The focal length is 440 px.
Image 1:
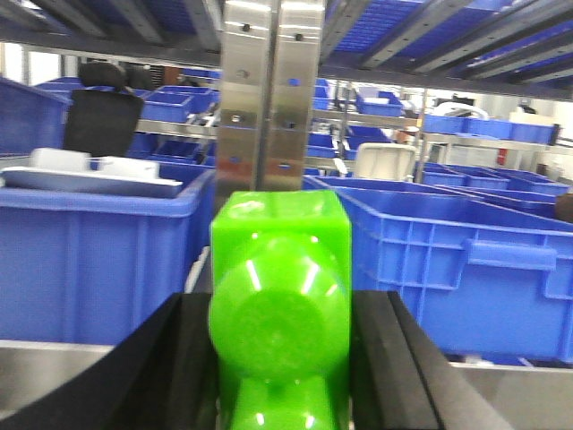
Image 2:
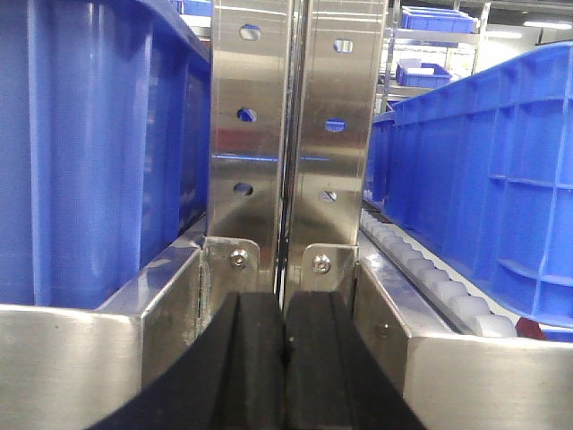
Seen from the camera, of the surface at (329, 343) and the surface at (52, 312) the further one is the surface at (52, 312).
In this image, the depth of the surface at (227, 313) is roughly 0.097 metres.
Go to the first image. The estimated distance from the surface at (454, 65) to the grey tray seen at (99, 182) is 1.031 metres.
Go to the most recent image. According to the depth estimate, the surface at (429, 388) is 0.199 metres from the camera.
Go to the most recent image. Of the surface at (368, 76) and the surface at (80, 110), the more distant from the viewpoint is the surface at (368, 76).
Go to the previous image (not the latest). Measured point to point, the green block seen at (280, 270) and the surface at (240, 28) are 0.454 metres apart.
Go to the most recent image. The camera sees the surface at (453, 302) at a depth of 0.334 metres.
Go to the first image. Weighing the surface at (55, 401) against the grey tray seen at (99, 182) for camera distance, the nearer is the surface at (55, 401).
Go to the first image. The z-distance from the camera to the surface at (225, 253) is 0.097 metres.
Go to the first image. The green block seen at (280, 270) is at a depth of 0.087 metres.
